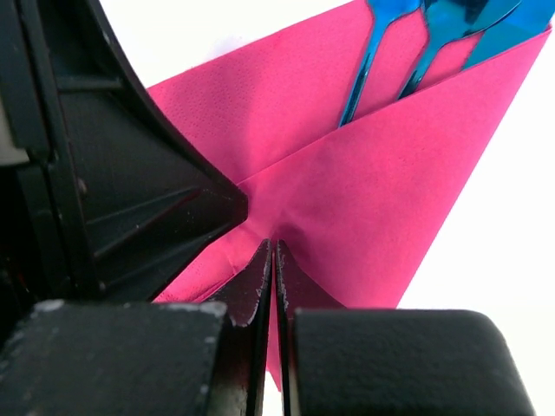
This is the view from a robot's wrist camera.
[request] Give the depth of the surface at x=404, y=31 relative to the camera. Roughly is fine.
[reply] Roughly 0.14 meters.
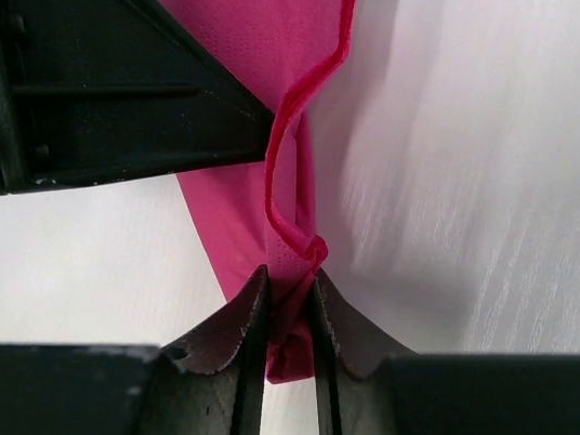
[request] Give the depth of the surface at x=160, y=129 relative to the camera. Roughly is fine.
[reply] Roughly 0.13 meters.
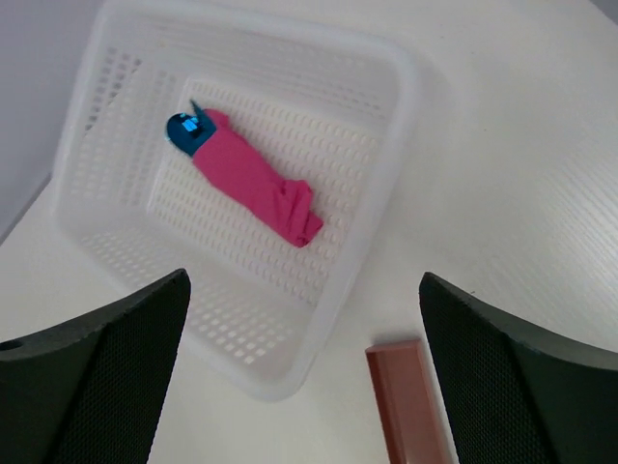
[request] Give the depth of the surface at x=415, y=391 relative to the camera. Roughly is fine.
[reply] Roughly 0.32 meters.
